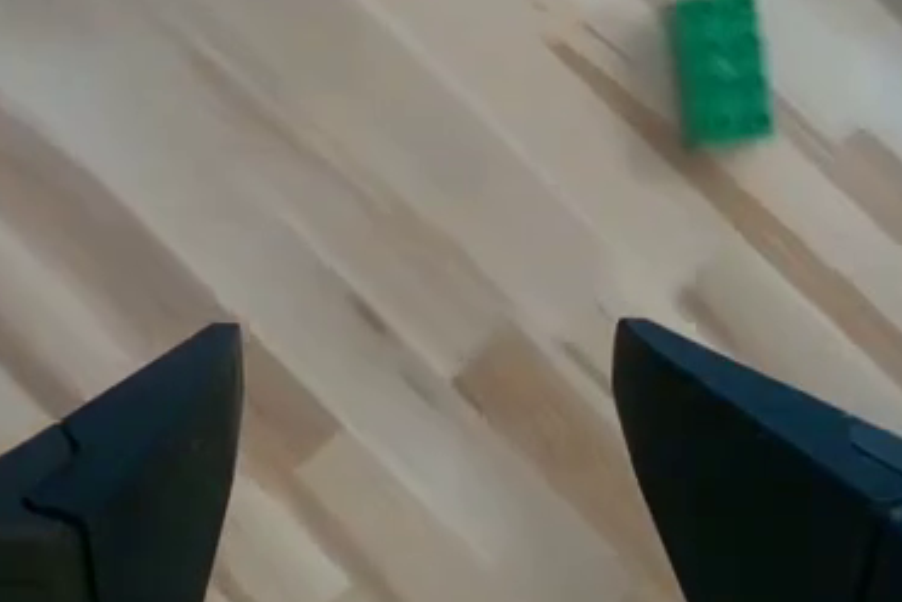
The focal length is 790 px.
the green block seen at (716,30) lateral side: right
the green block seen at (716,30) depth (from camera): 32.1 centimetres
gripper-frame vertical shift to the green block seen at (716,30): 1.5 centimetres up
